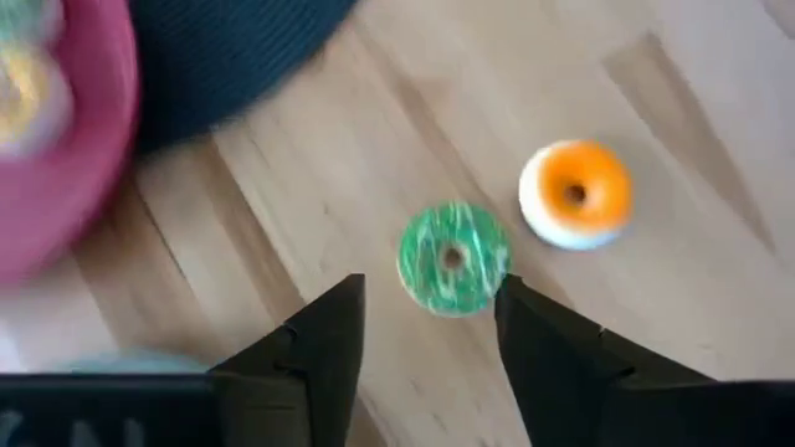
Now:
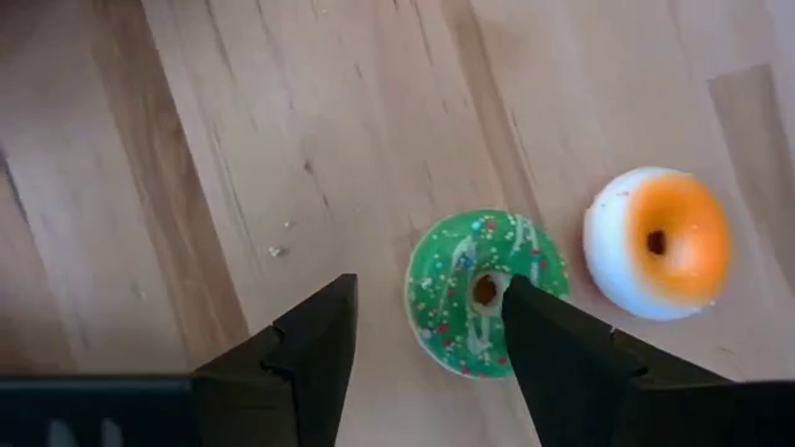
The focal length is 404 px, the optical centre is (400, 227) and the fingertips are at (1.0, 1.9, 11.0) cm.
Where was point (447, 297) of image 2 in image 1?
[420, 268]
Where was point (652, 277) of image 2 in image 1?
[571, 219]
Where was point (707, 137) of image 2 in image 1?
[610, 103]
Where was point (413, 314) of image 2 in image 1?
[405, 284]
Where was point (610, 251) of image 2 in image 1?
[535, 208]
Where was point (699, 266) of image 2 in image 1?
[605, 202]
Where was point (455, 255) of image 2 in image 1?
[419, 240]
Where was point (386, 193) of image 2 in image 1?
[377, 213]
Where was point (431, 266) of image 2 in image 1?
[407, 251]
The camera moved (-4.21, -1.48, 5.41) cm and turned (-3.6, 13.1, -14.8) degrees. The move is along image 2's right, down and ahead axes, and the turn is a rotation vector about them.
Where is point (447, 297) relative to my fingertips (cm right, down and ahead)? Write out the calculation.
Match in image 1: (420, 268)
Lens distortion: small
Corrected for the turn = (420, 268) rotated by (3.6, -13.1, 14.8) degrees = (320, 235)
Disparity in x = 320 - 447 = -127 px
Pixels from centre = 320 - 400 = -80 px
Depth = (focal length * move right - pixels from centre * move ahead) / disparity = (404 * (-4.21) - (-80) * 5.41) / (-127) = (-1700.84 - (-432.8)) / (-127) = -1268.04 / (-127) = 10.0 cm
Right of the camera = (x - centre x) * depth / focal length = (447 - 400) * 10.0 / 404 = 1.2 cm
Down from the camera = (y - centre y) * depth / focal length = (297 - 227) * 10.0 / 404 = 1.7 cm
From the fingertips = (right, down, depth) - fingertips = (1.2, 1.7, 10.0) - (1.0, 1.9, 11.0) = (0.2, -0.2, -1.0) cm
Between the fingers? yes
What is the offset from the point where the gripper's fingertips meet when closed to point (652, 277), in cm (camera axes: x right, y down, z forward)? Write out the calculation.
Match in image 1: (571, 219)
Lens distortion: small
Corrected for the turn = (571, 219) rotated by (3.6, -13.1, 14.8) degrees = (471, 225)
Disparity in x = 471 - 652 = -181 px
Pixels from centre = 471 - 400 = 71 px
Depth = (focal length * move right - pixels from centre * move ahead) / disparity = (404 * (-4.21) - 71 * 5.41) / (-181) = (-1700.84 - 384.11) / (-181) = -2084.95 / (-181) = 11.5 cm
Right of the camera = (x - centre x) * depth / focal length = (652 - 400) * 11.5 / 404 = 7.2 cm
Down from the camera = (y - centre y) * depth / focal length = (277 - 227) * 11.5 / 404 = 1.4 cm
From the fingertips = (right, down, depth) - fingertips = (7.2, 1.4, 11.5) - (1.0, 1.9, 11.0) = (6.2, -0.5, 0.5) cm
Between the fingers? no
